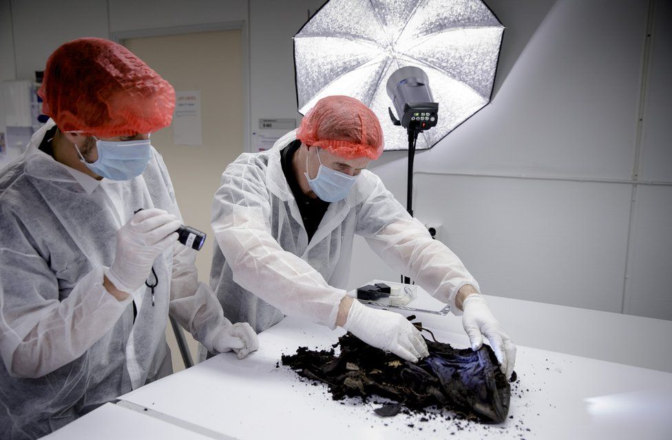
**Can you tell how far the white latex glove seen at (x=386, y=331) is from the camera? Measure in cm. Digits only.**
130.7

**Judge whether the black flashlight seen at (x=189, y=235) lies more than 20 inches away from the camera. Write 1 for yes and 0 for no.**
1

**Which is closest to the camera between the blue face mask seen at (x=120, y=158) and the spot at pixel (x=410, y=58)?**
blue face mask seen at (x=120, y=158)

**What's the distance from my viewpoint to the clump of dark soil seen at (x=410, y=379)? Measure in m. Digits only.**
1.254

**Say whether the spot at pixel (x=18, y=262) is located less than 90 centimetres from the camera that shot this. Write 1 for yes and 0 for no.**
0

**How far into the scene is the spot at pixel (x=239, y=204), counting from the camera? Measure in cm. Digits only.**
147.4

